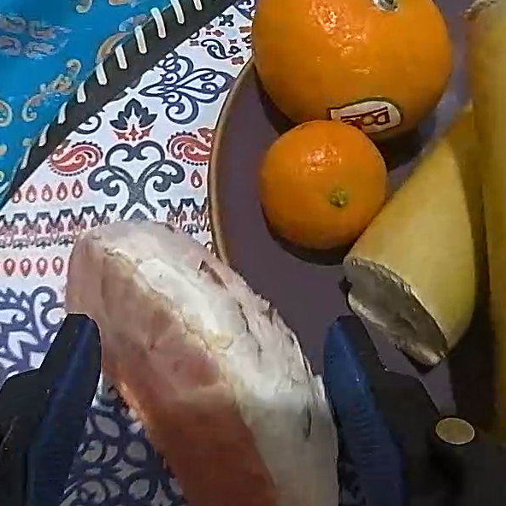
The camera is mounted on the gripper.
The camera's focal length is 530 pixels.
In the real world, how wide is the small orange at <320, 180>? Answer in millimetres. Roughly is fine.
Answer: The true width of the small orange at <320, 180> is 32 millimeters.
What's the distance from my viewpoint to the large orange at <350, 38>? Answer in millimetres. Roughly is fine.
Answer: The distance between the lens and the large orange at <350, 38> is 131 millimeters.
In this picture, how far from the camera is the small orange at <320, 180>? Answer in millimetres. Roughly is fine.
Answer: The z-distance from the camera to the small orange at <320, 180> is 126 millimeters.
